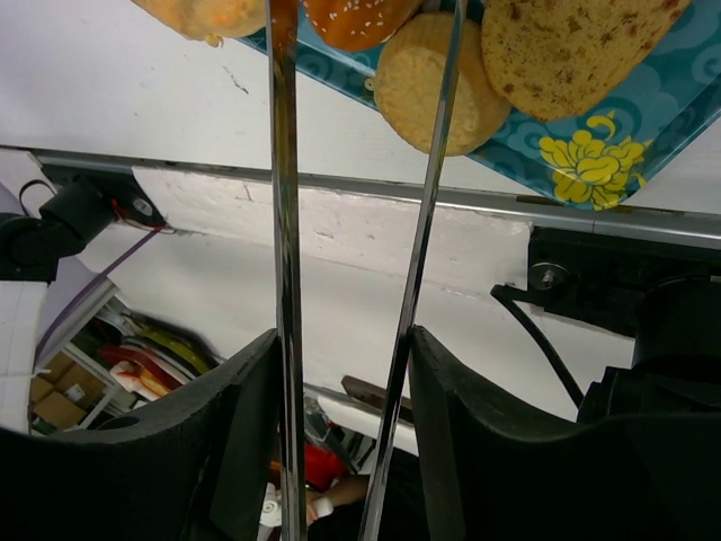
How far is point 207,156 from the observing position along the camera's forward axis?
0.39m

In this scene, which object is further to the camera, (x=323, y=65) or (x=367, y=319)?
(x=367, y=319)

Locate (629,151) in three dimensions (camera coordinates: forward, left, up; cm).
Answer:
(21.4, -12.9, 5.9)

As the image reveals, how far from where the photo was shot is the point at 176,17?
201 mm

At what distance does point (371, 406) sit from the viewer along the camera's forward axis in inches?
28.94

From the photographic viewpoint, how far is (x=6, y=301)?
457 mm

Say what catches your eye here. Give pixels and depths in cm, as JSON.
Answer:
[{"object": "bread", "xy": [355, 18], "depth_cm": 18.1}, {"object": "blue tray", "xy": [597, 148], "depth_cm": 22.0}]

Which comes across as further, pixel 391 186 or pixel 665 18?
pixel 391 186

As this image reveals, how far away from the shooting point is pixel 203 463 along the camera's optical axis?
0.07 m

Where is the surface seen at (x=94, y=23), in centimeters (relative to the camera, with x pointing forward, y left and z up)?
(32.2, 19.7, 18.3)

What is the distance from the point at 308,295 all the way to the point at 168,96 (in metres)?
0.26

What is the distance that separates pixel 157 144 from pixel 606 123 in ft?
1.21

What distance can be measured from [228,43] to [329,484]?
963 millimetres

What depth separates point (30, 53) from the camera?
38.9 cm

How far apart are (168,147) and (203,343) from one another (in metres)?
0.61

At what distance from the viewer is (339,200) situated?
1.130 ft

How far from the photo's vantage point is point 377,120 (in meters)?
0.27
